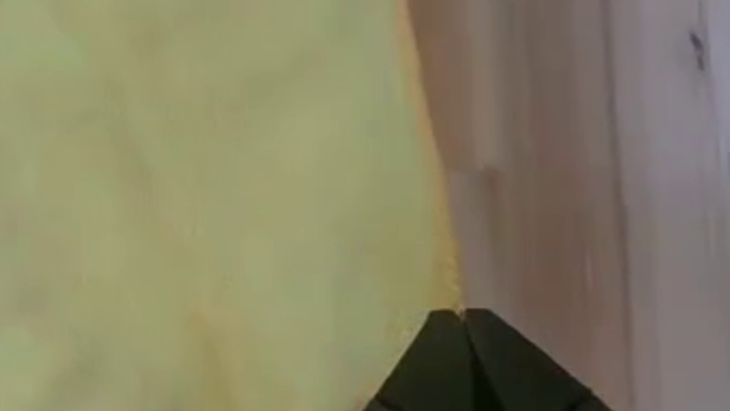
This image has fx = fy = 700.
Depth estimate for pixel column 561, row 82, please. About 207 mm
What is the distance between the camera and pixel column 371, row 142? About 222 mm
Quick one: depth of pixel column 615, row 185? About 203 mm
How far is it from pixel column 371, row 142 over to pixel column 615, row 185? About 76 mm
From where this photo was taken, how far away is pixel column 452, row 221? About 217 mm
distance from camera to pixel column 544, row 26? About 209 mm
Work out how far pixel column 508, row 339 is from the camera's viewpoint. About 93 mm
